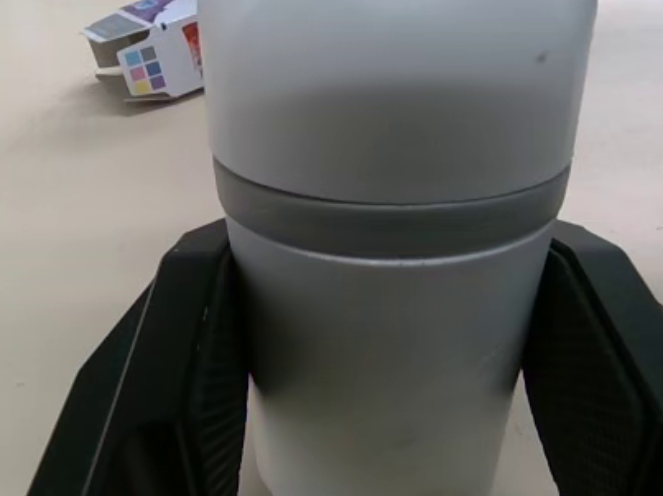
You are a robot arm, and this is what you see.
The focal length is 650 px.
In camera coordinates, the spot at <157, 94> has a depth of 0.30 m.
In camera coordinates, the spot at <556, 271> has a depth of 0.08 m.
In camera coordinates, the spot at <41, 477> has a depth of 0.06 m.
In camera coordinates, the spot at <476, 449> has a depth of 0.09 m.
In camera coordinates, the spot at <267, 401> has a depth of 0.09 m.
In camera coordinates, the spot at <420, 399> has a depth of 0.08 m.
